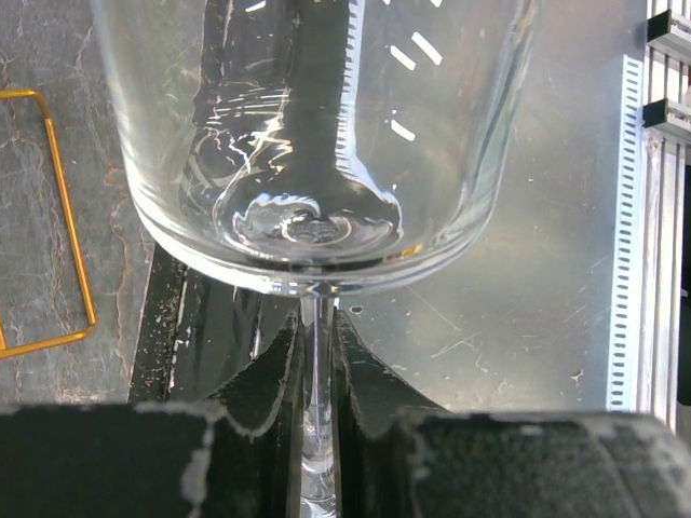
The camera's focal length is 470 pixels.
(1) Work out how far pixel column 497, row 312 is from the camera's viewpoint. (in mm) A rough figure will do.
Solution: 468 mm
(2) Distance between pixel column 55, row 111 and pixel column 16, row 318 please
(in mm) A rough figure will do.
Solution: 144 mm
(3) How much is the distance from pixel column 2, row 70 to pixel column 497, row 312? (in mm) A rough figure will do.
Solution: 452 mm
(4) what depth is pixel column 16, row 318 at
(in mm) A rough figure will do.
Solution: 298 mm
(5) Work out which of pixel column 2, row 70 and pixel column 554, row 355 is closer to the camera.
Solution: pixel column 2, row 70
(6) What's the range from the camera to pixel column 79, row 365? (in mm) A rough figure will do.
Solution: 312 mm
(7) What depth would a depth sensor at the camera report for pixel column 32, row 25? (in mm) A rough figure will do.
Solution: 312 mm
